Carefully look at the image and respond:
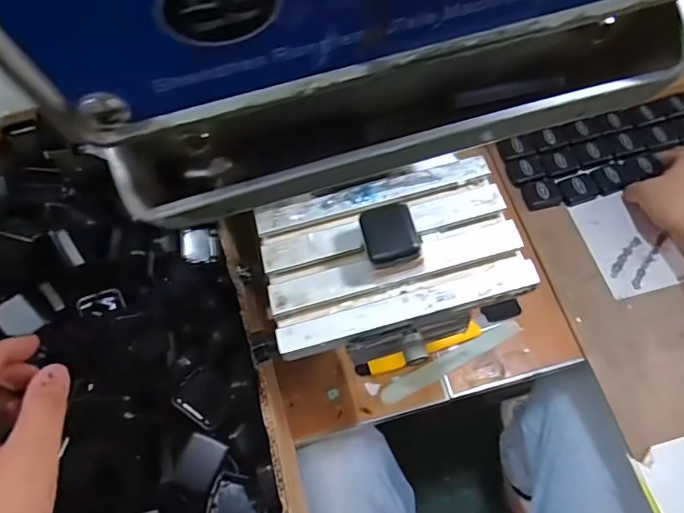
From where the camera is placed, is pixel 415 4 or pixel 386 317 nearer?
pixel 415 4

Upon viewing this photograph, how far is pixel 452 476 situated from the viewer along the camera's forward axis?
1060 millimetres

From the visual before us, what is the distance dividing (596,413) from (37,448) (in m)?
0.56

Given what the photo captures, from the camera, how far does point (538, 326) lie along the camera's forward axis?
1.794 ft

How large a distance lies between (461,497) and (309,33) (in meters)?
1.13

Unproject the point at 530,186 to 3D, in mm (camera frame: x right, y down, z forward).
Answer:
(246, -91, 614)

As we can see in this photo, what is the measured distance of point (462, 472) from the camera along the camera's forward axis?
1.05 metres

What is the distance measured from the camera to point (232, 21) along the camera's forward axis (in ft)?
0.32

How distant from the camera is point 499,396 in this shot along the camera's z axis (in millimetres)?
1077

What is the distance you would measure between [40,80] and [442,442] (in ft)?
3.70

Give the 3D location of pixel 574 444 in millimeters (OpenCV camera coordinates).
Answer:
(288, 232, 573)

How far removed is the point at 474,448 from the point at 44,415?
95.2 centimetres

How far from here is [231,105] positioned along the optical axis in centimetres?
11.6

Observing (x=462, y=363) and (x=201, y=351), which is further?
(x=462, y=363)

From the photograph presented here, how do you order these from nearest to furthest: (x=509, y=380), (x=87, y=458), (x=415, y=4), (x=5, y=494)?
(x=415, y=4), (x=5, y=494), (x=87, y=458), (x=509, y=380)

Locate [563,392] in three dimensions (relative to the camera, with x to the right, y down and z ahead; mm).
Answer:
(291, 179, 612)

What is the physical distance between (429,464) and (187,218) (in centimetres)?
108.3

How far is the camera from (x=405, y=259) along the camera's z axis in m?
0.33

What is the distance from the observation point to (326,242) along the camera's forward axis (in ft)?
1.23

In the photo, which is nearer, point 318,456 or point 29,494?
point 29,494

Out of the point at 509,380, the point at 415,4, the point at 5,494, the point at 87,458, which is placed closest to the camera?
the point at 415,4

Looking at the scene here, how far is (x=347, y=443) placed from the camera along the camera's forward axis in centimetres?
56.2
